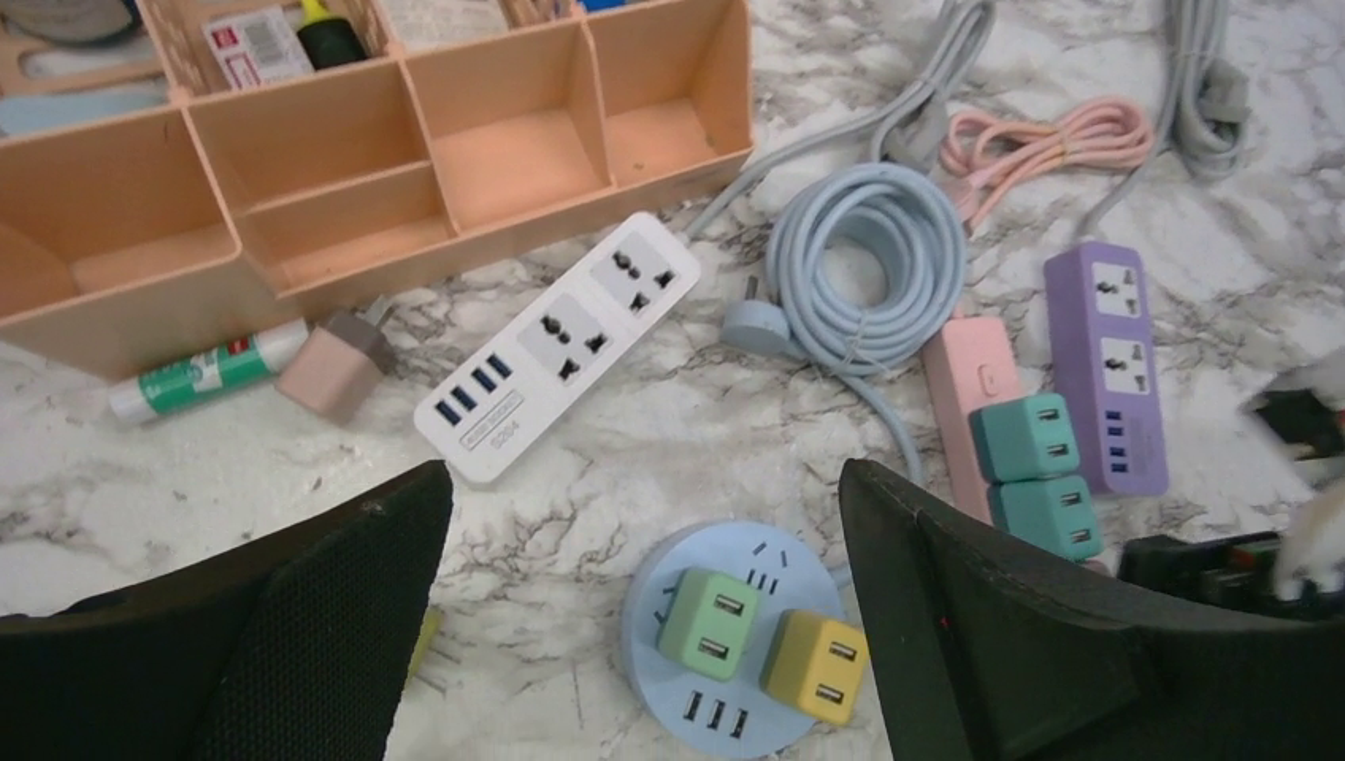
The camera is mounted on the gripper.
From the camera, how far is the yellow plug at column 819, row 649? A rough figure will do. Answer in a sentence. -> From the viewpoint of this photo, the yellow plug at column 819, row 649 is 29 cm away.
Guess how far the white power strip at column 492, row 408 is from the lens. A rough figure will do. Answer in a sentence. -> From the viewpoint of this photo, the white power strip at column 492, row 408 is 31 cm away.
I'm curious how wide the yellow plug at column 819, row 649 is. A rough figure will do. Answer in a sentence. -> Side to side, the width of the yellow plug at column 819, row 649 is about 4 cm.
